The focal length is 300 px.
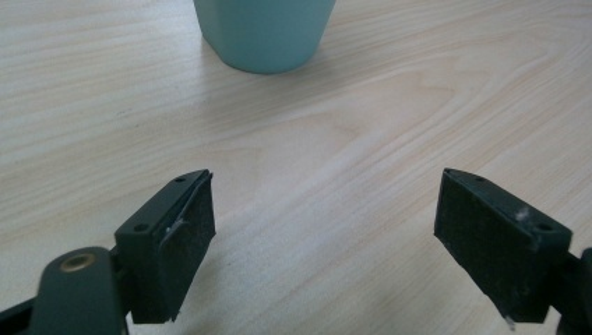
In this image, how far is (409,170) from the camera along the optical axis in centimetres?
15.5

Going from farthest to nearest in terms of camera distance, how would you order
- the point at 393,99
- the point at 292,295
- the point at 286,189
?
the point at 393,99 → the point at 286,189 → the point at 292,295

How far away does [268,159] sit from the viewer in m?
0.14

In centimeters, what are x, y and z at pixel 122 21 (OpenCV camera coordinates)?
(-10.1, -8.5, 17.5)

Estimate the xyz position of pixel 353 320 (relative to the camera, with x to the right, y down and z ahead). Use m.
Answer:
(0.022, 0.058, 0.115)

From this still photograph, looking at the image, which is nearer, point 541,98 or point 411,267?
point 411,267

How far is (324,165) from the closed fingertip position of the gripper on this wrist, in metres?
0.04

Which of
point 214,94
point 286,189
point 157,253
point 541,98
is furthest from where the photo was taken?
point 541,98

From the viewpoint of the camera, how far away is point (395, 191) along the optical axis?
14.8 cm

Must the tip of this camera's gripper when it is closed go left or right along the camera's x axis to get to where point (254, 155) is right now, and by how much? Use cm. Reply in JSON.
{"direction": "left", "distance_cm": 2.9}

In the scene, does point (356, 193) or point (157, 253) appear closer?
point (157, 253)

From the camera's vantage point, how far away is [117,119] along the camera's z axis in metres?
0.14

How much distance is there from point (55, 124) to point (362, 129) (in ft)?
0.48

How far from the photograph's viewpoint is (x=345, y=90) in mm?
177

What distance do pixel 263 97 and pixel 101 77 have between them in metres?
0.08

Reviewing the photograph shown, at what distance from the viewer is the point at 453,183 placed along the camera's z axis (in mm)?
86

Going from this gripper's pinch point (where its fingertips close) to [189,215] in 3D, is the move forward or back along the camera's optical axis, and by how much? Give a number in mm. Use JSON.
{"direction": "back", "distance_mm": 35}

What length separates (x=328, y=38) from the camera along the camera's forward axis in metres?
0.20

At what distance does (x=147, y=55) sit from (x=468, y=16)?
0.24m

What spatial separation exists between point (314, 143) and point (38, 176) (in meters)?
0.12

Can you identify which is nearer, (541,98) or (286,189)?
(286,189)

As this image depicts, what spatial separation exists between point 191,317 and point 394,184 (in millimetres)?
105

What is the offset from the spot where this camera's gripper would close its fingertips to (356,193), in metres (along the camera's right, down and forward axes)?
(0.019, 0.005, 0.030)

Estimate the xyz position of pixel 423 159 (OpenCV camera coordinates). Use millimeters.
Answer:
(68, -4, 161)

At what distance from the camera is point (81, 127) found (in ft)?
0.45

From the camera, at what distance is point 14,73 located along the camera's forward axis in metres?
0.14

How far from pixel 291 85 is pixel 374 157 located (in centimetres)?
6.2
